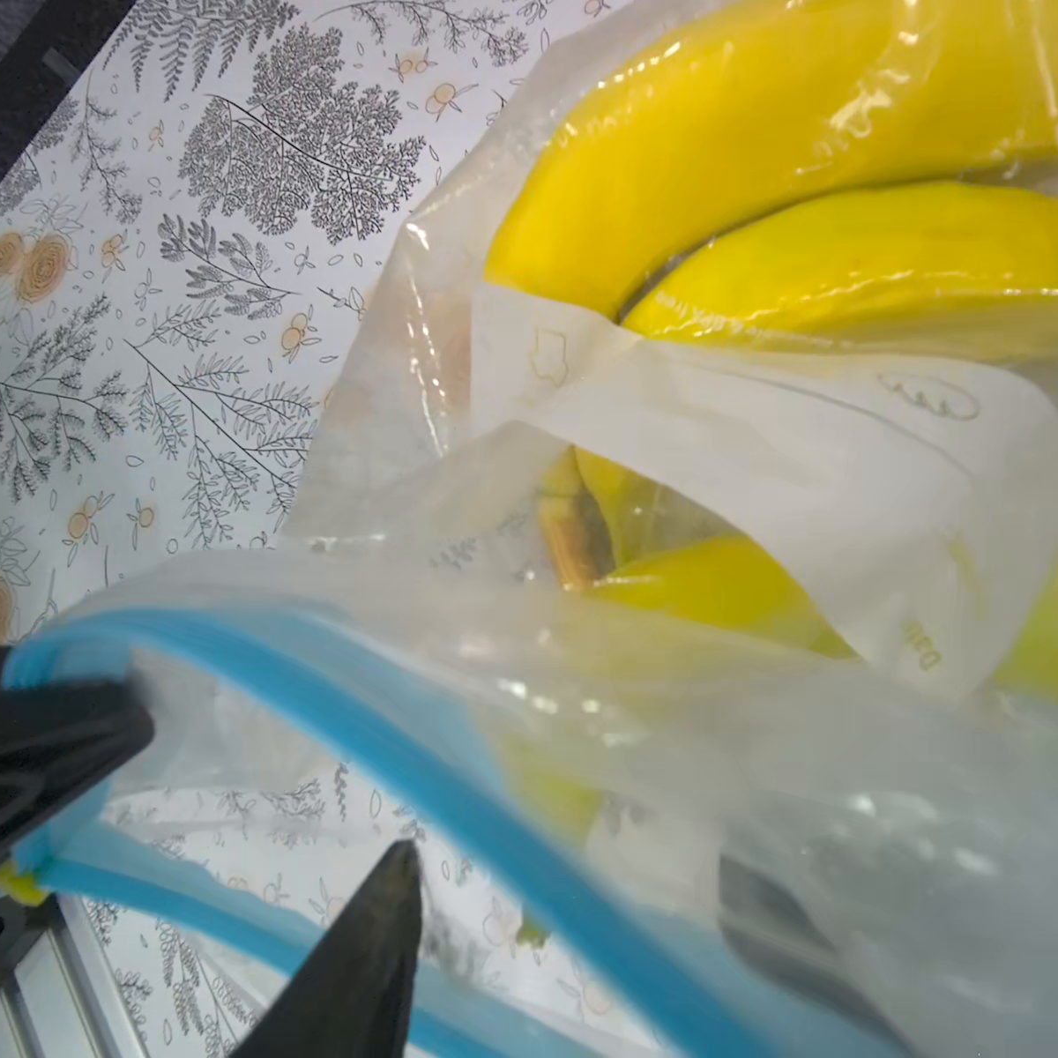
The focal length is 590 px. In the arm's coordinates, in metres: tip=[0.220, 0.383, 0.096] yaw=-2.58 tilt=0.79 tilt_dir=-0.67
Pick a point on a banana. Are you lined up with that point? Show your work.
Banana: at (790, 100)
Spot straight below the gripper: (653, 801)
Offset right in the picture ≈ 0.048 m
Offset up in the picture ≈ 0.147 m
Picture right, in the arm's axes = (cos(yaw), sin(yaw)) = (cos(-2.58), sin(-2.58)) = (-0.846, -0.533)
Picture up, in the arm's axes = (-sin(yaw), cos(yaw)) = (0.533, -0.846)
Move = offset right * picture right + offset up * picture up = 0.048 * (-0.846, -0.533) + 0.147 * (0.533, -0.846) = (0.038, -0.150) m
New position = tip + move = (0.220, 0.383) + (0.038, -0.150) = (0.258, 0.233) m
Distance to move = sqrt(0.038^2 + (-0.150)^2) = 0.155 m
Lined up (within 0.02 m)? 0.155 >= 0.02, so no
